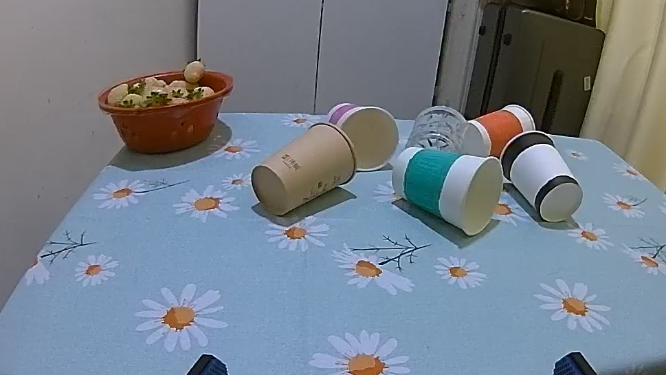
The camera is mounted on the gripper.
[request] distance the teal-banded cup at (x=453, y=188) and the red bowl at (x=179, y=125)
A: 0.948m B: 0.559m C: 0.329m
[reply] C: 0.329m
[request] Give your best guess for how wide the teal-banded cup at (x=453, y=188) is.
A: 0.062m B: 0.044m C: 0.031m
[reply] A: 0.062m
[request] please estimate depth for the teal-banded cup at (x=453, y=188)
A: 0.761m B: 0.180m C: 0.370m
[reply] C: 0.370m
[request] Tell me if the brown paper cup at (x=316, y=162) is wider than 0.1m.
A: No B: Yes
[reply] A: No
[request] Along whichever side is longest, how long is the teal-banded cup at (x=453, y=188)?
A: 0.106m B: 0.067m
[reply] A: 0.106m
